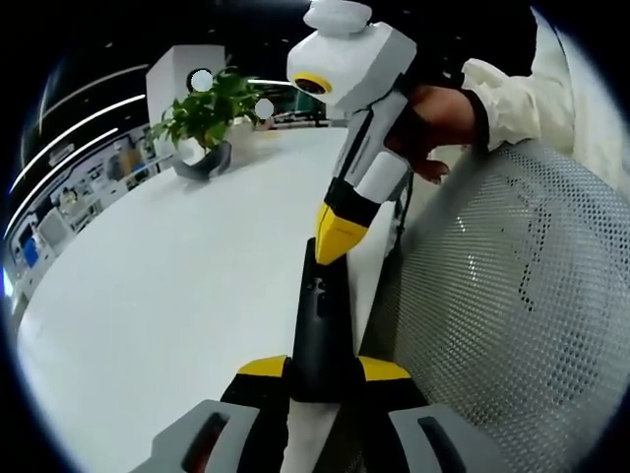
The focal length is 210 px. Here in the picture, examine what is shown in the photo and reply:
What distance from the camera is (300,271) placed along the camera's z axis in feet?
0.64

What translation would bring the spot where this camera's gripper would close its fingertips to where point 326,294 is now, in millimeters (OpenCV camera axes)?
(3, -21, 16)

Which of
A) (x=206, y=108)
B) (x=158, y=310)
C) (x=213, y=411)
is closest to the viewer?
(x=213, y=411)

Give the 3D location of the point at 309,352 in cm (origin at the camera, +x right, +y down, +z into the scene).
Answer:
(-0.9, 5.8, 10.9)

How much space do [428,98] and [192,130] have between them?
1.977 feet

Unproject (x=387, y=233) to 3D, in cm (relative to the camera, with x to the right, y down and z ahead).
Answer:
(7.2, -2.1, 23.2)

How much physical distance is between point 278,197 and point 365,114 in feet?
0.78

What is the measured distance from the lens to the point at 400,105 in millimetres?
88

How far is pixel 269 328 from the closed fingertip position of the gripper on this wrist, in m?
0.05

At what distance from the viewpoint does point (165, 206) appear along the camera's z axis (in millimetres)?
370

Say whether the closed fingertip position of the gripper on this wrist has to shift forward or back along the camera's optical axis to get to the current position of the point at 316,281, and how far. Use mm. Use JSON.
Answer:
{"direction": "forward", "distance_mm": 27}

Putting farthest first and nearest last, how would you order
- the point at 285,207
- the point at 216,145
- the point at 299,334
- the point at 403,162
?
the point at 216,145, the point at 285,207, the point at 299,334, the point at 403,162

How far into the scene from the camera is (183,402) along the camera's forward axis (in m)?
0.09

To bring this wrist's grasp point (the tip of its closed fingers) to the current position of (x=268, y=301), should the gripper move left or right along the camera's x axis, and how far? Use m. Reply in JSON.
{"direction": "left", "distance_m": 0.046}

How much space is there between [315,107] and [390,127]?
5.777 feet

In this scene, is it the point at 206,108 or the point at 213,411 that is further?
the point at 206,108

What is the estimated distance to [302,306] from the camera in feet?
0.46

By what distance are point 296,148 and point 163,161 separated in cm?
286.7

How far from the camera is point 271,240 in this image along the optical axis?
0.24 metres

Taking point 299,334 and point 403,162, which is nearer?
point 403,162

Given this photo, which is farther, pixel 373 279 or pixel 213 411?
pixel 373 279

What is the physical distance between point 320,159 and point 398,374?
1.749 ft

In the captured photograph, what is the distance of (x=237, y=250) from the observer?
0.737 ft

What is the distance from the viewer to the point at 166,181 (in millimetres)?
567

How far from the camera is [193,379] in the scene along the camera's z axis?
10.9cm

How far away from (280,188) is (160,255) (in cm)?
23.6

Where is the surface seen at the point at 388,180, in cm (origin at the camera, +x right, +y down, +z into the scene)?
(3.6, -4.0, 11.1)
